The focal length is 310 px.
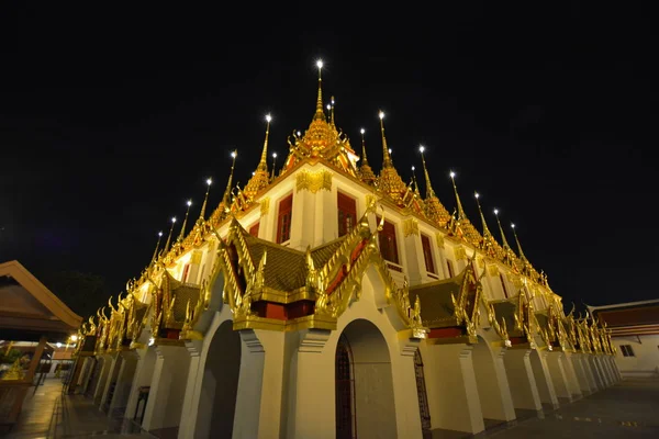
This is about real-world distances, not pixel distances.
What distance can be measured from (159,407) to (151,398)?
385mm

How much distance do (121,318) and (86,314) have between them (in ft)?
102

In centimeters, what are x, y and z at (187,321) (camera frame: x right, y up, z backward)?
(-321, -229, -693)

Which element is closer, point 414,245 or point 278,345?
point 278,345

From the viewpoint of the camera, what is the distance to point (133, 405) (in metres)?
10.3

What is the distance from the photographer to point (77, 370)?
20.4 meters

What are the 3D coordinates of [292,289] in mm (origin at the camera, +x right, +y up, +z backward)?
(-692, -1311, -5781)

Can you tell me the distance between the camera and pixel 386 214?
15.4 m

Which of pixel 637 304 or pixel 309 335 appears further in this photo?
pixel 637 304

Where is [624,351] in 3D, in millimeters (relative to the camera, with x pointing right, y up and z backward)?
(35006, -15710, -36500)

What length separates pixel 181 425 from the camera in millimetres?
6660

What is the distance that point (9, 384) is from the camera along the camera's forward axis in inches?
298

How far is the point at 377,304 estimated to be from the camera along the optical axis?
6.59m

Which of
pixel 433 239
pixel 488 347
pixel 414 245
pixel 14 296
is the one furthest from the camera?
pixel 433 239

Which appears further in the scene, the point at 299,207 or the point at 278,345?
the point at 299,207

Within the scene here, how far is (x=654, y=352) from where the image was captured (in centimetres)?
3419

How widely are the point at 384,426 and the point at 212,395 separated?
3812 mm

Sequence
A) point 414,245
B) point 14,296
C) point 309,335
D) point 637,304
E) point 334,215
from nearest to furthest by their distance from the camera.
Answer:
point 309,335 < point 14,296 < point 334,215 < point 414,245 < point 637,304

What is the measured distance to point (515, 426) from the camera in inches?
353

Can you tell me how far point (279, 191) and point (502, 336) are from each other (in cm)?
1053

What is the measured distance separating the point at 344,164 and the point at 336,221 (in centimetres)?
494

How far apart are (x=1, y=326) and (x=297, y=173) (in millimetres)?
9823

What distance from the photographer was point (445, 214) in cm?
2338
